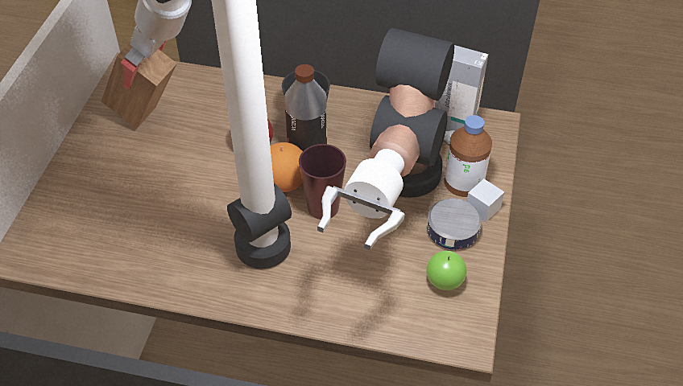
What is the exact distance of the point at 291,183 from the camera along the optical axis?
1.340 metres

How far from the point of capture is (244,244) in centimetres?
126.8

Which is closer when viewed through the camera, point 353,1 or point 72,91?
point 72,91

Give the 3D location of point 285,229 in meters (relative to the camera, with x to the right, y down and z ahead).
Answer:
(-0.088, 0.057, 1.287)

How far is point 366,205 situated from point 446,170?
0.293 metres

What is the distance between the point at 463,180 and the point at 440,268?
0.631 ft

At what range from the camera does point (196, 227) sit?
1.332 metres

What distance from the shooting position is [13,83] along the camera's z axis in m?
1.271

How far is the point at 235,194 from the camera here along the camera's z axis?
4.526 feet

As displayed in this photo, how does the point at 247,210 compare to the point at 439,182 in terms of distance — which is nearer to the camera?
the point at 247,210

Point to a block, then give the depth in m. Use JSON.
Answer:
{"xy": [486, 199], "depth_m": 1.321}

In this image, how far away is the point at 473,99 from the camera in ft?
4.562

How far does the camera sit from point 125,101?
4.623 feet

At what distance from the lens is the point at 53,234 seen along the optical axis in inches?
52.05

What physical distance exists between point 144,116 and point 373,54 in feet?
2.072

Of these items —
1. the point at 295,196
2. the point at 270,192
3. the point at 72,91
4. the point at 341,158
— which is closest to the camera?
the point at 270,192

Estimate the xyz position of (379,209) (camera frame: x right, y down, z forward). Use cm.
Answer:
(5.2, 2.2, 111.4)

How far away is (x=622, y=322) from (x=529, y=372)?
29.7 cm
